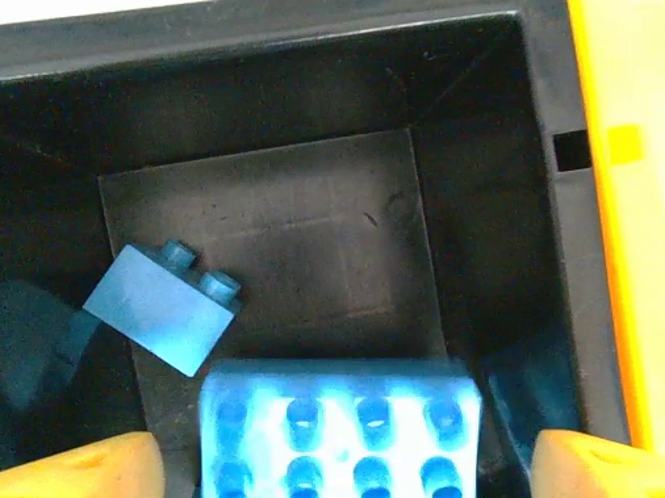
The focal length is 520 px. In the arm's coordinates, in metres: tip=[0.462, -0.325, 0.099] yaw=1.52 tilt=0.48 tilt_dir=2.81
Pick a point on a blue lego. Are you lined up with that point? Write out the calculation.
Blue lego: at (174, 310)
Going straight down, the gripper lands at: (328, 414)
Error right in the image ≈ -0.037 m
Error up in the image ≈ 0.025 m
Image right, in the arm's axes = (cos(yaw), sin(yaw)) = (cos(1.52), sin(1.52)) = (0.051, 0.999)
Image up, in the arm's axes = (-sin(yaw), cos(yaw)) = (-0.999, 0.051)
Move = error right × image right + error up × image up = -0.037 × (0.051, 0.999) + 0.025 × (-0.999, 0.051) = (-0.027, -0.036) m
New position = tip + move = (0.462, -0.325) + (-0.027, -0.036) = (0.435, -0.361) m
Length of the move = √((-0.027)² + (-0.036)²) = 0.045 m
Lined up (within 0.02 m)? 0.045 ≥ 0.02, so no
